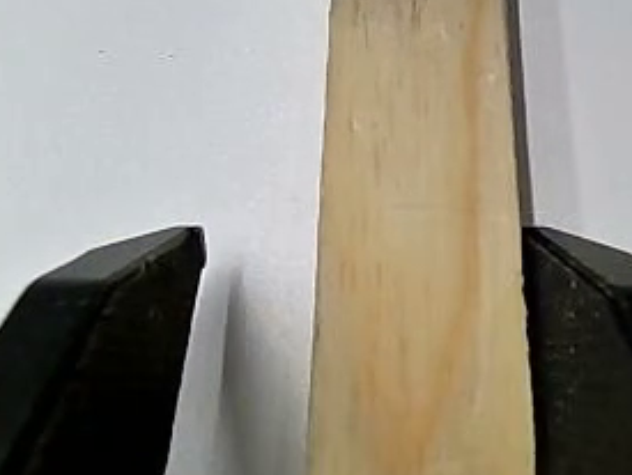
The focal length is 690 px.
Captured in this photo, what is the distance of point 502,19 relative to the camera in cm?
9.9

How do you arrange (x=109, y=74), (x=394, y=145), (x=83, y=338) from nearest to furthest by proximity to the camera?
(x=83, y=338)
(x=394, y=145)
(x=109, y=74)

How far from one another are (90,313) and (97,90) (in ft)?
0.229

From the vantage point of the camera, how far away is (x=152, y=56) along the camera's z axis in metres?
0.130

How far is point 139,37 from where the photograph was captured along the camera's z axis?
13.2cm

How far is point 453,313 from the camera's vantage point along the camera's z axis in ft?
0.287

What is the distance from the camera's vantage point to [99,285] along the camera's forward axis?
7.4 centimetres

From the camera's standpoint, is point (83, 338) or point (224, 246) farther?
point (224, 246)

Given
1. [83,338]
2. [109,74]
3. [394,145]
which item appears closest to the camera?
[83,338]

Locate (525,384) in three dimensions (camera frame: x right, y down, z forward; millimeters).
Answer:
(25, 18, 84)

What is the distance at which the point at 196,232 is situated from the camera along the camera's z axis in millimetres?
100

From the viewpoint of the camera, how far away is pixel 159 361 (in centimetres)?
9.0

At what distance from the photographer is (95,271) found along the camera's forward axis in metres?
0.078

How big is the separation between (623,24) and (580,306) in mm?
62

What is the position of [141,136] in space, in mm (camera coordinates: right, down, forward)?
(-31, -18, 125)

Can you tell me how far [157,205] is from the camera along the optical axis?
12.0 cm

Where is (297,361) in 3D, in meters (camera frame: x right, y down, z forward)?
(-0.003, 0.019, 0.108)

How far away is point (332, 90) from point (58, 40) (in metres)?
0.063

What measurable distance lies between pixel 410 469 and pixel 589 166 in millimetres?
56

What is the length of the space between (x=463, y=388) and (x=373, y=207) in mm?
26

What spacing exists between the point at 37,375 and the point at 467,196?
5.4 cm

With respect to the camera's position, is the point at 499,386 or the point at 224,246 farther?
the point at 224,246
